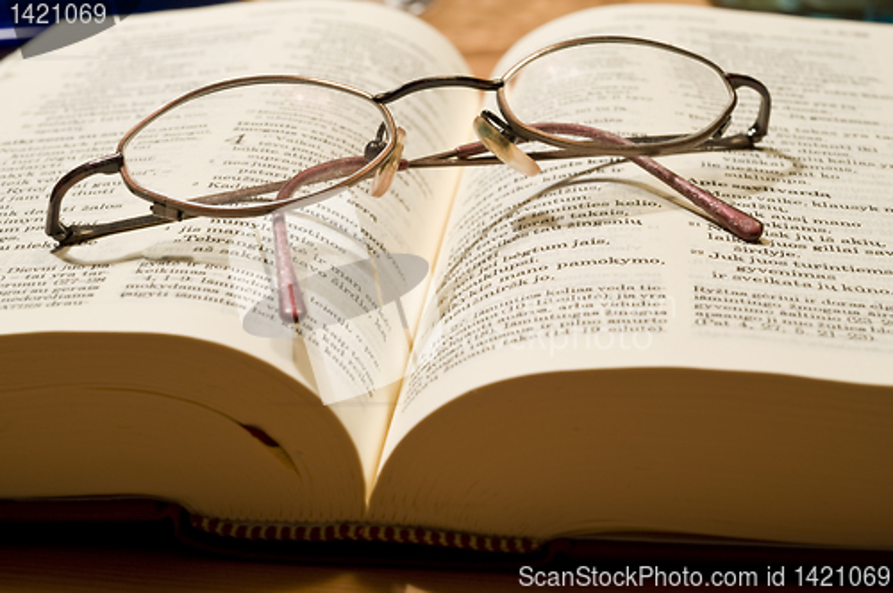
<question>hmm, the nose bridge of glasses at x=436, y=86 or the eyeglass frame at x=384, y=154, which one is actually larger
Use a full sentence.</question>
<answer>Taking the nose bridge of glasses at x=436, y=86 and the eyeglass frame at x=384, y=154 at their real sizes, the bigger is the eyeglass frame.</answer>
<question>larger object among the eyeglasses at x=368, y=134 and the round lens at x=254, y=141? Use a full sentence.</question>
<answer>Going by longest dimension, the larger of the eyeglasses at x=368, y=134 and the round lens at x=254, y=141 is the eyeglasses.</answer>
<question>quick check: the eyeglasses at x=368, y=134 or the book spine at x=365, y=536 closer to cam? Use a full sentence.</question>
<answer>Of the eyeglasses at x=368, y=134 and the book spine at x=365, y=536, nearest the camera position is the book spine.</answer>
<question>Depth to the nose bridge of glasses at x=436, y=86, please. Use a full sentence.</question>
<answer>The nose bridge of glasses at x=436, y=86 sits 20.5cm from the camera.</answer>
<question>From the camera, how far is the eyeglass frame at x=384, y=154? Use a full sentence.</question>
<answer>The eyeglass frame at x=384, y=154 lies at roughly 19.0cm from the camera.</answer>
